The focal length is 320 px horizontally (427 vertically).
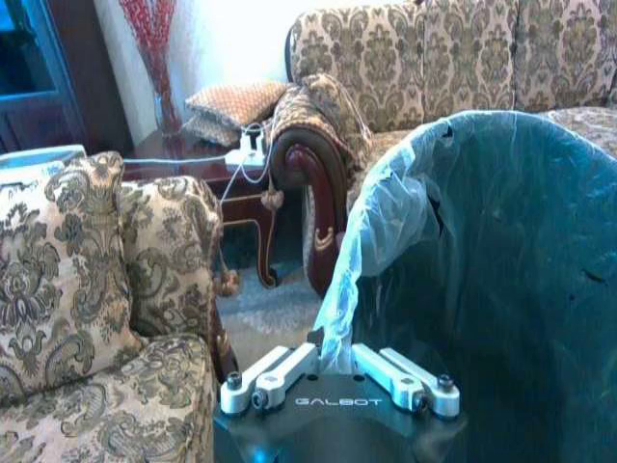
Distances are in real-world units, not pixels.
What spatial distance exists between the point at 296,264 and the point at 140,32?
129.0 centimetres

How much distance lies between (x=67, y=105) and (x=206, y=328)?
1.459 meters

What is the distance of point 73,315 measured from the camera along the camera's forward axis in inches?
27.35

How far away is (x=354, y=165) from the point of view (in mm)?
1392

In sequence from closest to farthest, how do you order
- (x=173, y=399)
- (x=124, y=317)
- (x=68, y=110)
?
1. (x=173, y=399)
2. (x=124, y=317)
3. (x=68, y=110)

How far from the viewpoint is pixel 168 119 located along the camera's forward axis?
6.095ft

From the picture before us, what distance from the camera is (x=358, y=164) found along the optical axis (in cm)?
140.4

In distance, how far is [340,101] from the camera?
4.582ft

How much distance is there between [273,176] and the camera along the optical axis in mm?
1322

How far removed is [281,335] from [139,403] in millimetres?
782

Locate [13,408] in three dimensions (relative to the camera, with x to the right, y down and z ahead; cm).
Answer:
(-64.2, 28.2, 67.2)

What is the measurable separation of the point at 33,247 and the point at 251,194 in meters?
0.807

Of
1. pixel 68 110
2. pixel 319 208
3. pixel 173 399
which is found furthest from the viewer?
pixel 68 110

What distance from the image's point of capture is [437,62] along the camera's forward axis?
1.730 m

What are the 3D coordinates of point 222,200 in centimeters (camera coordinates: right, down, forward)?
(-39.6, -11.3, 138.0)

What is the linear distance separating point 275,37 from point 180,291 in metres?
1.525

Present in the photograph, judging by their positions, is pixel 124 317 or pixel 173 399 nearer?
pixel 173 399

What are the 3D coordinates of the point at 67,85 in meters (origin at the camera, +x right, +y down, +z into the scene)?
(-1.268, -0.579, 1.615)

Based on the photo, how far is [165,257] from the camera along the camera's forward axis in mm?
806

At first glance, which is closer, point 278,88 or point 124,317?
point 124,317

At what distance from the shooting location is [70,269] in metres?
0.697

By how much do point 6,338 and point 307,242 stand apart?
1027 mm
